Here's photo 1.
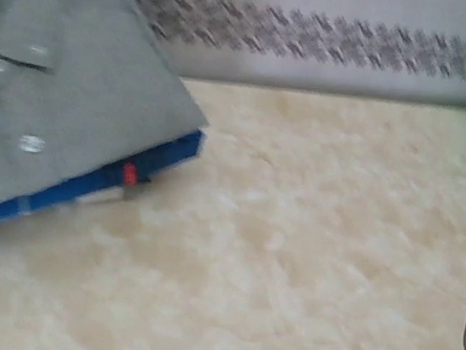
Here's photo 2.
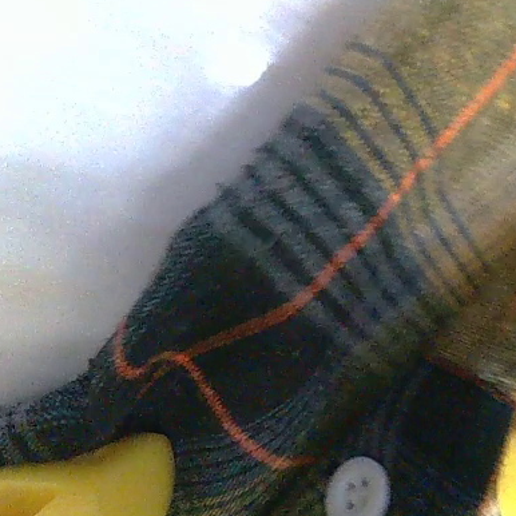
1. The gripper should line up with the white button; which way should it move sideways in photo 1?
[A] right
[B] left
[B]
